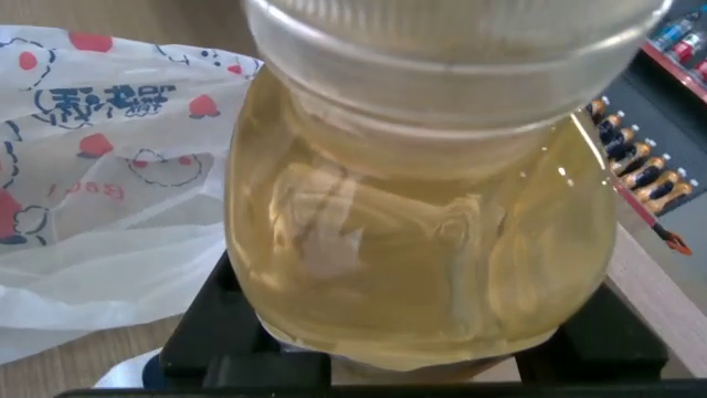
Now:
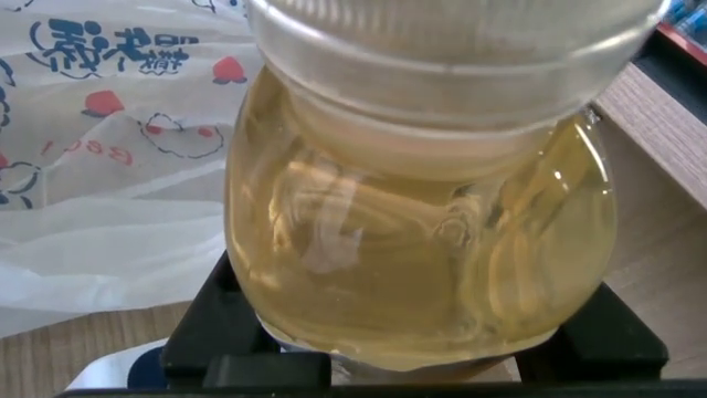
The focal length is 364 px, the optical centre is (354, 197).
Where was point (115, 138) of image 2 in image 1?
[108, 176]
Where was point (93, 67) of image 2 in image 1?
[86, 118]
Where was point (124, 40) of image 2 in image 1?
[112, 95]
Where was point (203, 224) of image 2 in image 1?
[191, 245]
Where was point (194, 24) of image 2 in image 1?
[172, 76]
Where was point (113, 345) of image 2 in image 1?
[123, 352]
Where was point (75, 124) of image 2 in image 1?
[73, 167]
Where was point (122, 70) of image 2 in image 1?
[110, 117]
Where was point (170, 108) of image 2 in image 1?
[153, 143]
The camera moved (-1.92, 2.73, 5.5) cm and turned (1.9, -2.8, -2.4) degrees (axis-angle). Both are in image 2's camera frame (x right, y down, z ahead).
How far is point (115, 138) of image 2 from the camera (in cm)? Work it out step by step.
Same point in image 1: (108, 176)
Lens distortion: small
With the camera's turn undone = (108, 176) rotated by (-1.9, 2.8, 2.4) degrees = (134, 179)
Disparity in y = 179 - 138 = 41 px
Pixels from centre = 179 - 197 = -18 px
Depth = (focal length * move down - pixels from centre * move ahead) / disparity = (364 * 2.73 - (-18) * 5.5) / 41 = (993.72 - (-99)) / 41 = 1092.72 / 41 = 26.7 cm
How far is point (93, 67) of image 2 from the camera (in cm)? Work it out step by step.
Same point in image 1: (86, 118)
Lens distortion: small
With the camera's turn undone = (86, 118) rotated by (-1.9, 2.8, 2.4) degrees = (117, 123)
Disparity in y = 123 - 67 = 56 px
Pixels from centre = 123 - 197 = -74 px
Depth = (focal length * move down - pixels from centre * move ahead) / disparity = (364 * 2.73 - (-74) * 5.5) / 56 = (993.72 - (-407)) / 56 = 1400.72 / 56 = 25.0 cm
